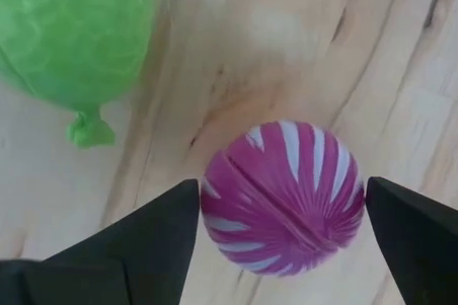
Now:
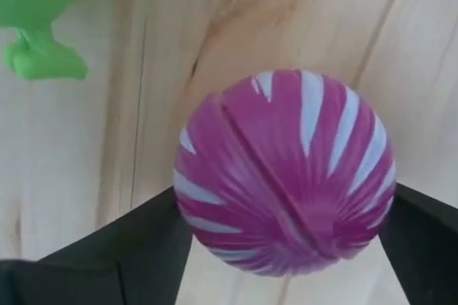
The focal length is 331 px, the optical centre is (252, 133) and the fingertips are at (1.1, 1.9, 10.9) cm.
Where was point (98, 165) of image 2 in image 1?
[104, 205]
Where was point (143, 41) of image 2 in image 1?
[157, 118]
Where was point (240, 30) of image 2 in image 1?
[231, 119]
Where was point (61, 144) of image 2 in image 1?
[75, 189]
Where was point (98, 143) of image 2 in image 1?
[107, 189]
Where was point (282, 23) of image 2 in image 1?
[263, 116]
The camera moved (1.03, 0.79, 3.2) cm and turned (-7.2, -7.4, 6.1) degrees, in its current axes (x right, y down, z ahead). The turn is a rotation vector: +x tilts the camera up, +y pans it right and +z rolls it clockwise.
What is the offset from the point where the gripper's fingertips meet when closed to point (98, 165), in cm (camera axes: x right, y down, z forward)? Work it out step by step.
In image 1: (104, 205)
Lens distortion: small
Without the rotation = (104, 205) rotated by (7.2, 7.4, -6.1) degrees = (161, 172)
Parallax in x = 161 - 98 = 63 px
Pixels from centre = 161 - 252 = -91 px
Depth = (focal length · move right - pixels from centre · move ahead) / parallax = (331 · 1.03 - (-91) · 3.2) / 63 = (340.93 - (-291.2)) / 63 = 632.13 / 63 = 10.0 cm
Right of the camera = (x - centre x) · depth / focal length = (98 - 252) · 10.0 / 331 = -4.7 cm
Down from the camera = (y - centre y) · depth / focal length = (165 - 133) · 10.0 / 331 = 1.0 cm
Offset = (right, down, depth) - fingertips = (-4.7, 1.0, 10.0) - (1.1, 1.9, 10.9) = (-5.8, -0.9, -0.9) cm
Between the fingers? no
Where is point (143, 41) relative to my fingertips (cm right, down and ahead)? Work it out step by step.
In image 1: (157, 118)
Lens distortion: small
Without the rotation = (157, 118) rotated by (7.2, 7.4, -6.1) degrees = (198, 85)
Parallax in x = 198 - 143 = 55 px
Pixels from centre = 198 - 252 = -54 px
Depth = (focal length · move right - pixels from centre · move ahead) / parallax = (331 · 1.03 - (-54) · 3.2) / 55 = (340.93 - (-172.8)) / 55 = 513.73 / 55 = 9.3 cm
Right of the camera = (x - centre x) · depth / focal length = (143 - 252) · 9.3 / 331 = -3.1 cm
Down from the camera = (y - centre y) · depth / focal length = (41 - 133) · 9.3 / 331 = -2.6 cm
Offset = (right, down, depth) - fingertips = (-3.1, -2.6, 9.3) - (1.1, 1.9, 10.9) = (-4.2, -4.5, -1.6) cm
Between the fingers? no
